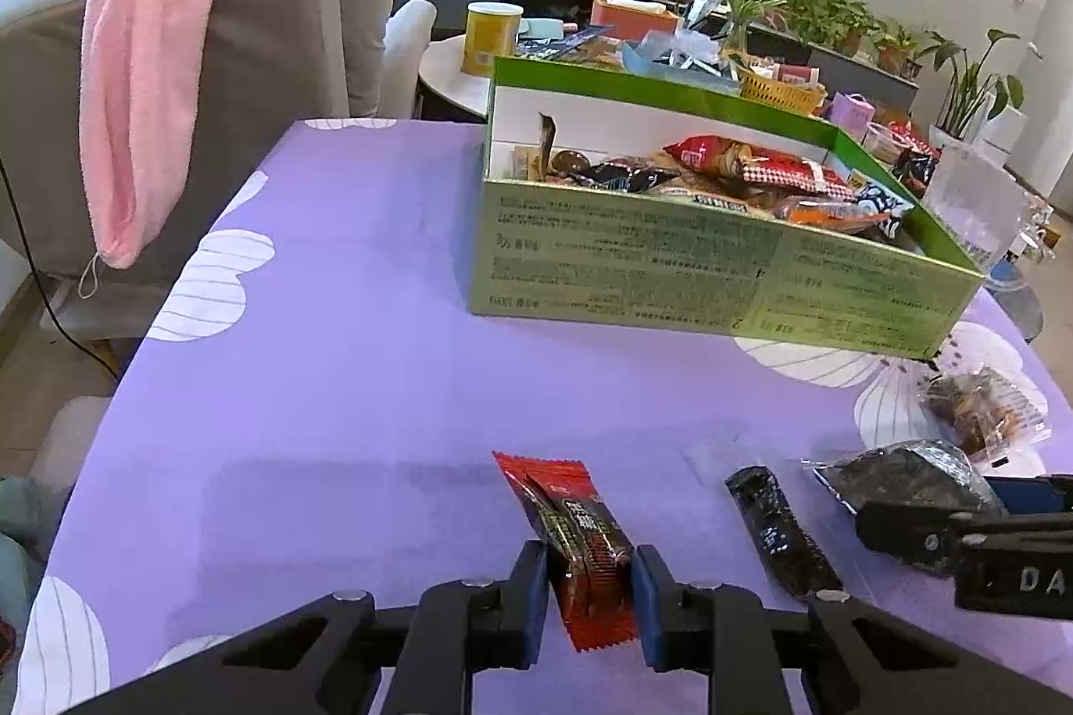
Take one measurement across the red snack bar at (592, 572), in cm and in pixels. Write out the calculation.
True size ≈ 5.4 cm
Endpoints: (546, 460), (622, 643)
Apparent size = √((622 - 546)² + (643 - 460)²) = 198 px
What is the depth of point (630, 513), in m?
0.21
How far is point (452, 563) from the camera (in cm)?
18.1
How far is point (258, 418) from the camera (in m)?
0.20
